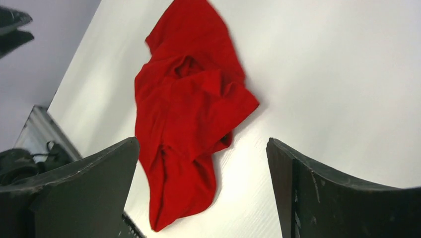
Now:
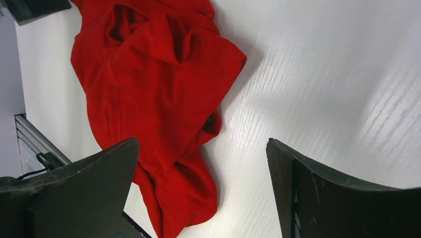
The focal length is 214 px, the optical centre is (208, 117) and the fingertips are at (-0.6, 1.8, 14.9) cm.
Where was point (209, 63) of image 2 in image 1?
[237, 101]
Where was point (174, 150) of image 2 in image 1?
[199, 149]
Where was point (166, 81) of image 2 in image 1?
[205, 106]
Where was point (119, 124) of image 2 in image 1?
[163, 125]
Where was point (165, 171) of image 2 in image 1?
[190, 160]
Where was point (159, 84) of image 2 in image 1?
[200, 106]
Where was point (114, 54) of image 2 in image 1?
[174, 82]
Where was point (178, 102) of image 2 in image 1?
[210, 120]
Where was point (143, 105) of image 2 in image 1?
[185, 116]
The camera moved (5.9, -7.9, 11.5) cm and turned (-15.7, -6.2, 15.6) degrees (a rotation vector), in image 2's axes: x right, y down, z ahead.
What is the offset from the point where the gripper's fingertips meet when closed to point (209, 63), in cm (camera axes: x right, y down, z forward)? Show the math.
Match in image 1: (237, 101)
Lens distortion: small
Without the rotation = (237, 101) rotated by (15.7, 6.2, -15.6) degrees = (249, 27)
Shift in x = 249 − 209 = 40 px
Pixels from centre = 249 − 208 = 41 px
Depth = (focal length × move right − pixels from centre × move ahead) ÷ shift = (214 × 5.9 − 41 × 11.5) ÷ 40 = (1262.6 − 471.5) ÷ 40 = 791.1 ÷ 40 = 19.8 cm
Right of the camera = (x − centre x) × depth ÷ focal length = (209 − 208) × 19.8 ÷ 214 = 0.1 cm
Down from the camera = (y − centre y) × depth ÷ focal length = (63 − 117) × 19.8 ÷ 214 = -5.0 cm
From the fingertips = (right, down, depth) − fingertips = (0.1, -5.0, 19.8) − (-0.6, 1.8, 14.9) = (0.7, -6.8, 4.9) cm
Between the fingers? no
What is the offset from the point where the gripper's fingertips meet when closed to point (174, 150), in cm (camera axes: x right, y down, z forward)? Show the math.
Match in image 1: (199, 149)
Lens distortion: small
Without the rotation = (199, 149) rotated by (15.7, 6.2, -15.6) degrees = (223, 89)
Shift in y = 89 − 150 = -61 px
Pixels from centre = 89 − 117 = -28 px
Depth = (focal length × move down − pixels from centre × move ahead) ÷ shift = (214 × (-7.9) − (-28) × 11.5) ÷ (-61) = (-1690.6 − (-322)) ÷ (-61) = -1368.6 ÷ (-61) = 22.4 cm
Right of the camera = (x − centre x) × depth ÷ focal length = (174 − 208) × 22.4 ÷ 214 = -3.6 cm
Down from the camera = (y − centre y) × depth ÷ focal length = (150 − 117) × 22.4 ÷ 214 = 3.5 cm
From the fingertips = (right, down, depth) − fingertips = (-3.6, 3.5, 22.4) − (-0.6, 1.8, 14.9) = (-3.0, 1.7, 7.5) cm
Between the fingers? no
